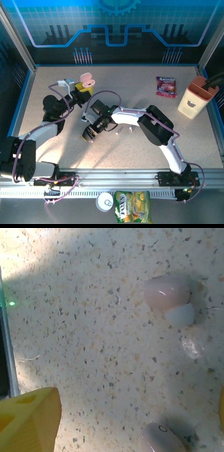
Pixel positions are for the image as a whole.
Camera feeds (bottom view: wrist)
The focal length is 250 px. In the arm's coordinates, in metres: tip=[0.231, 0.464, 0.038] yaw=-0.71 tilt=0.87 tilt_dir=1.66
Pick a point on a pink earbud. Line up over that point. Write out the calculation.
Pink earbud: at (168, 297)
Going straight down, the gripper lands at: (175, 388)
Offset right in the picture ≈ 0.006 m, after correcting for the viewing angle (in raw pixels, the point is left of the landing spot)
Offset up in the picture ≈ 0.039 m
Picture right, in the arm's axes = (cos(yaw), sin(yaw)) = (cos(-0.71), sin(-0.71)) = (0.758, -0.652)
Picture up, in the arm's axes = (-sin(yaw), cos(yaw)) = (0.652, 0.758)
Move = offset right × picture right + offset up × picture up = 0.006 × (0.758, -0.652) + 0.039 × (0.652, 0.758) = (0.030, 0.026) m
New position = tip + move = (0.231, 0.464) + (0.030, 0.026) = (0.261, 0.490) m
Distance to move = √(0.030² + 0.026²) = 0.040 m
Lined up to begin with (within 0.02 m)? 0.040 ≥ 0.02, so no
